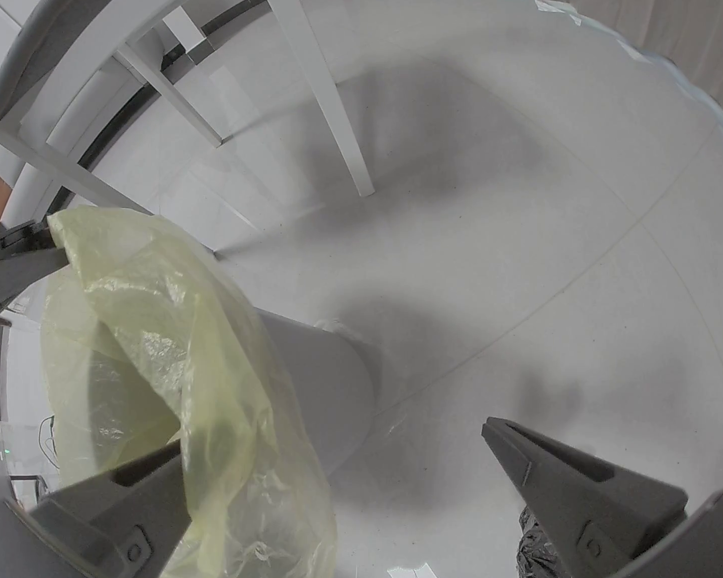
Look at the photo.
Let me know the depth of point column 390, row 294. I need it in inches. 14.1 in
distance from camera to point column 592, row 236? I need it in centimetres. 29.9 cm
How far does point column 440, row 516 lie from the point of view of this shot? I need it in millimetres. 254 mm
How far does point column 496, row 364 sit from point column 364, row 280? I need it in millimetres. 211 mm
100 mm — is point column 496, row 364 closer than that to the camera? no
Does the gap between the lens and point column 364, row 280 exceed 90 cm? no
